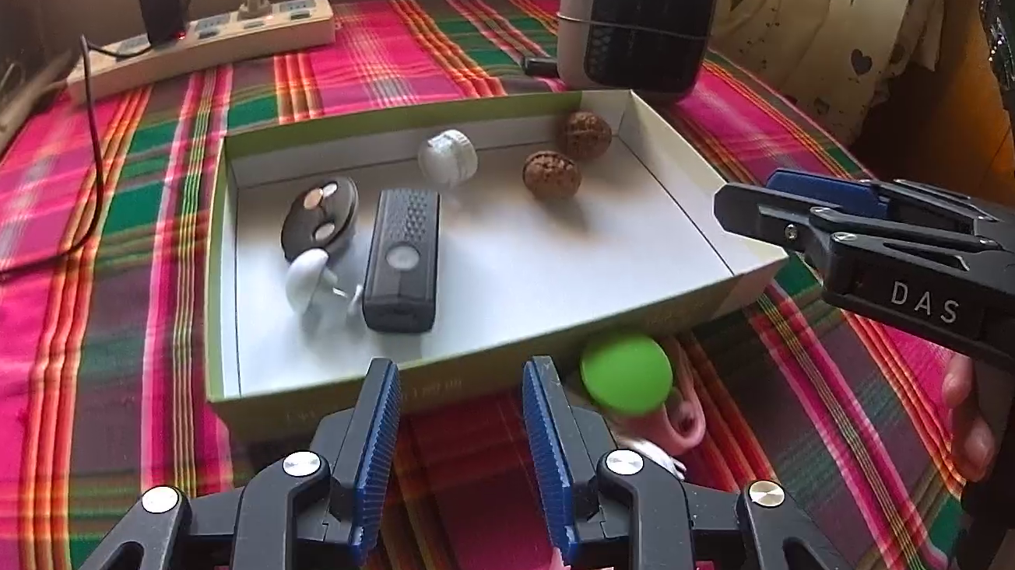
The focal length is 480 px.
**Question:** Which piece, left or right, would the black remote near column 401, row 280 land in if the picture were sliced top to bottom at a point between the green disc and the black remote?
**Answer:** Left

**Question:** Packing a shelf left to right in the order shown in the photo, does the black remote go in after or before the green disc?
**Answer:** Before

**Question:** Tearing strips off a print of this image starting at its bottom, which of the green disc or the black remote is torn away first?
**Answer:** The green disc

